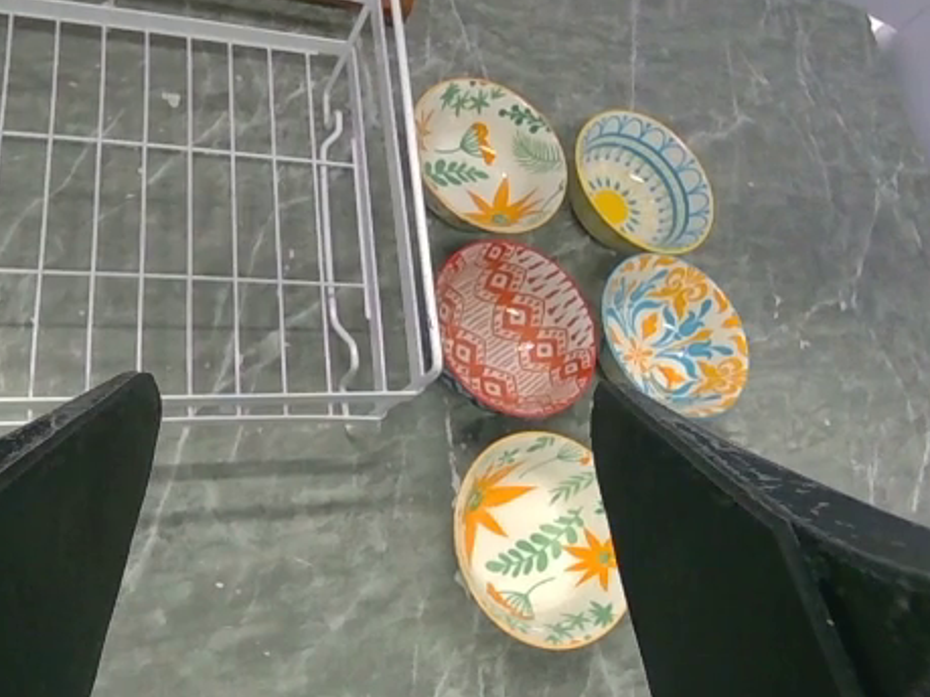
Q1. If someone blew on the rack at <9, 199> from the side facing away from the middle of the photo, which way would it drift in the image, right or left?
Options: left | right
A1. right

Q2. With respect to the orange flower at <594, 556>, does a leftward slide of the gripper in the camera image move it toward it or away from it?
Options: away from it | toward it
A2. away from it

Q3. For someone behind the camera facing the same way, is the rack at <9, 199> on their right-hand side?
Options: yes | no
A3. no

